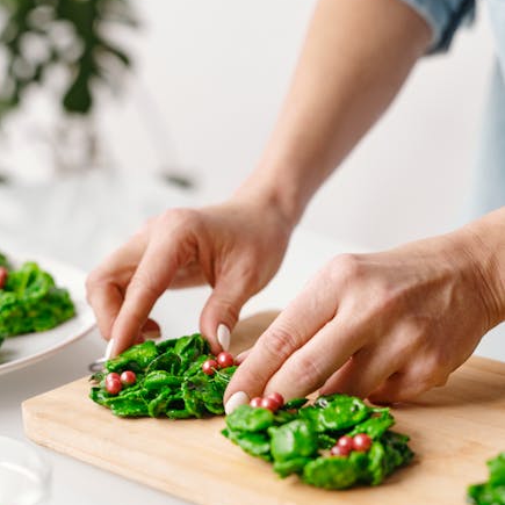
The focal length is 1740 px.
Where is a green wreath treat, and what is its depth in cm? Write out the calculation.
Position in the image: (322, 440)
Edges: (226, 424), (412, 454)
Span in the image = sqrt((412 - 226)^2 + (454 - 424)^2) = 188 px
Physical span ≈ 8.8 cm
Distance = focal length * physical span / span in the image = 1740 * 8.8 / 188 = 81.4 cm
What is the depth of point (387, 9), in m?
1.121
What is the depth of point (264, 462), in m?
0.820
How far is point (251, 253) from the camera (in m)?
1.020
